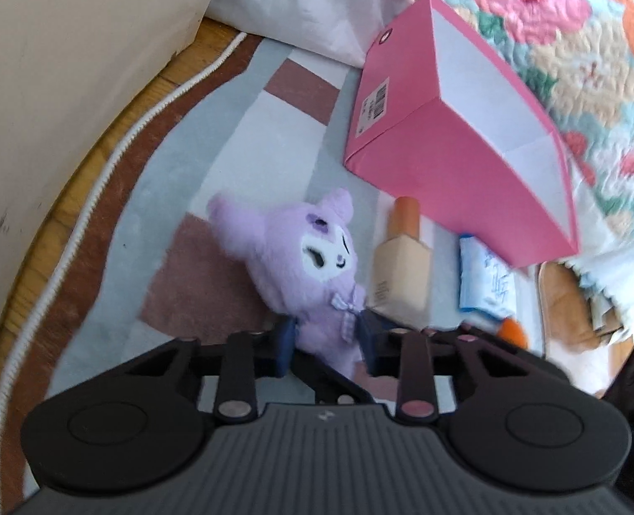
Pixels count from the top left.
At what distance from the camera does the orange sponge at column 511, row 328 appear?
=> About 279 millimetres
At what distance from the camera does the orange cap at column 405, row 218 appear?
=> About 236 millimetres
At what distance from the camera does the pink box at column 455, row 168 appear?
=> About 213 millimetres
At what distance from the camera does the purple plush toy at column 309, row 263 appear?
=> About 139 millimetres
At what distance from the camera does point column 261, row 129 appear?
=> About 219 millimetres
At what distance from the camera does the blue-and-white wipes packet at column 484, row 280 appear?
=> About 278 millimetres
